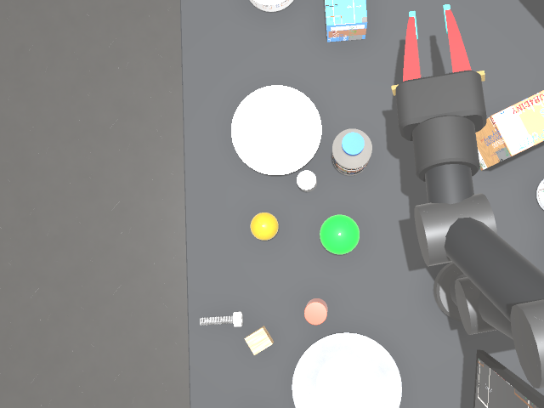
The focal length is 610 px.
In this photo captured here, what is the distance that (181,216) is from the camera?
178.9cm

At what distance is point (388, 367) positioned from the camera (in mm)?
909

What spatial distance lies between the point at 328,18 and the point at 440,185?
1.123ft

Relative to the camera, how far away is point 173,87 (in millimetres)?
1814

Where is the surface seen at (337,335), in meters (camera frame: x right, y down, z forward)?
(0.098, 0.198, 0.915)

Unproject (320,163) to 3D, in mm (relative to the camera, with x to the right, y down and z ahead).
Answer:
(77, -63, 953)

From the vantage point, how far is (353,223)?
0.898 m

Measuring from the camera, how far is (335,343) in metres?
0.921

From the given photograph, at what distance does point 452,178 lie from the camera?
2.226ft

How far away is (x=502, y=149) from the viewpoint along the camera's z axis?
78.4cm

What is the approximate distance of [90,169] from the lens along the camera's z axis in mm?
1826

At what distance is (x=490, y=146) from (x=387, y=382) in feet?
1.252

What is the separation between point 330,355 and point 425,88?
1.422ft

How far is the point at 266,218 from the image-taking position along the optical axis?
0.918 m

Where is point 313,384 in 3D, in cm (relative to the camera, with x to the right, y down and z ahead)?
(6.3, 27.6, 92.8)

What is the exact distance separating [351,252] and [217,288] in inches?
8.54

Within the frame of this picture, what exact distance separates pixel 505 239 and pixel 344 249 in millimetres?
252
